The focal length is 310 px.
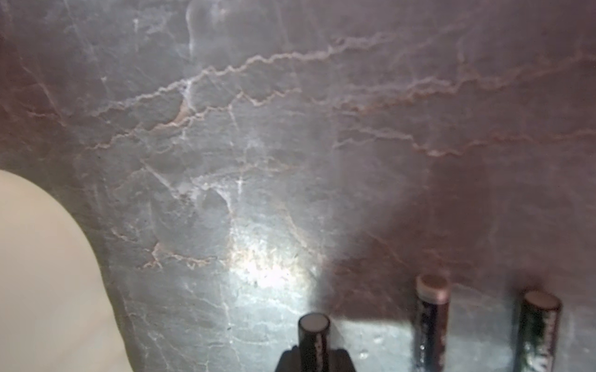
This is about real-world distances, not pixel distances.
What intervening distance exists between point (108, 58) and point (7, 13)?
39mm

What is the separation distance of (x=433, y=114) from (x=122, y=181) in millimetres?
106

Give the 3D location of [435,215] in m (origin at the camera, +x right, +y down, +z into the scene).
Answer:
(0.041, 0.008, 0.091)

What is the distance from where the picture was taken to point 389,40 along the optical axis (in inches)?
3.22

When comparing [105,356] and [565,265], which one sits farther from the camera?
[105,356]

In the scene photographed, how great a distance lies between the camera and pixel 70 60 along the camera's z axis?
0.353 feet

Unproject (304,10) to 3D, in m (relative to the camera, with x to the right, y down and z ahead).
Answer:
(0.002, -0.044, 0.085)

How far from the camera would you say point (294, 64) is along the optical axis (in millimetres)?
89

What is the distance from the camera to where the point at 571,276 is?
8.5 centimetres

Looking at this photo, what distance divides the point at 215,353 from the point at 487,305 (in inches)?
3.99

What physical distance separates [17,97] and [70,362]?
0.088 metres

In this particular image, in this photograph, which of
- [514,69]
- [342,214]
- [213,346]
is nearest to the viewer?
[514,69]

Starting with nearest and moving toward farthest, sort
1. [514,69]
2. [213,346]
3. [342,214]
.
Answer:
[514,69], [342,214], [213,346]

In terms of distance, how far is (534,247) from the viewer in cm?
8.6

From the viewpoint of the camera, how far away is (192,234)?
0.114 meters

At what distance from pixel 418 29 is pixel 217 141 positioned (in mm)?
66

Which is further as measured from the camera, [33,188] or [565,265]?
[33,188]

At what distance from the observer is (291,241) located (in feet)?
0.343

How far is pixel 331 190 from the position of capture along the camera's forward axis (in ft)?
0.317

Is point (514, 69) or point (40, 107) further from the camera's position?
point (40, 107)

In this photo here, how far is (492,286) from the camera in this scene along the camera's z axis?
9.2cm

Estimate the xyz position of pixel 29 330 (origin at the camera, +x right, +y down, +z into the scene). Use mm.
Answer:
(-71, 36, 86)
